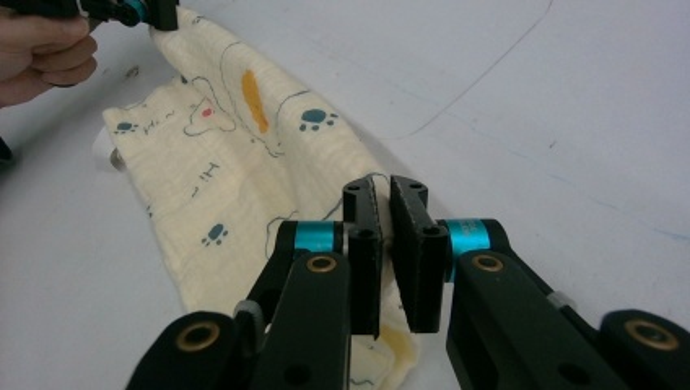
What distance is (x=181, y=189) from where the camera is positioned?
0.754 ft

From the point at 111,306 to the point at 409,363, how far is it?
17.5 centimetres

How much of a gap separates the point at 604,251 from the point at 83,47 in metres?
0.382

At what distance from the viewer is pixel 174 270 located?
0.198m

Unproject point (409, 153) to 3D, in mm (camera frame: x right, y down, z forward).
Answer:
(34, -21, 185)

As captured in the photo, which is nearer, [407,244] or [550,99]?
[407,244]

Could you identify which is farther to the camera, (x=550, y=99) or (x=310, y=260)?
(x=550, y=99)

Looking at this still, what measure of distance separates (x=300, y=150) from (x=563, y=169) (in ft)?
0.388

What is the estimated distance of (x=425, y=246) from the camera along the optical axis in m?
0.074

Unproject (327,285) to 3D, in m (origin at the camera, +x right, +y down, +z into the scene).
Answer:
(-0.003, 0.016, 0.062)

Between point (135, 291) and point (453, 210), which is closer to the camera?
point (453, 210)

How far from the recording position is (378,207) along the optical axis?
0.106 meters

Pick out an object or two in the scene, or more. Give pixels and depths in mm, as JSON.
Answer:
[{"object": "printed cloth", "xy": [244, 163], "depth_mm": 222}]

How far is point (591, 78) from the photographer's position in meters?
0.169

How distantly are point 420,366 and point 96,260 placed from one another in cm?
21.4

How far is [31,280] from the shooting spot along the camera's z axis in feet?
0.799

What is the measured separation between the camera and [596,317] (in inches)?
4.80

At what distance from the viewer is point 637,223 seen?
132mm
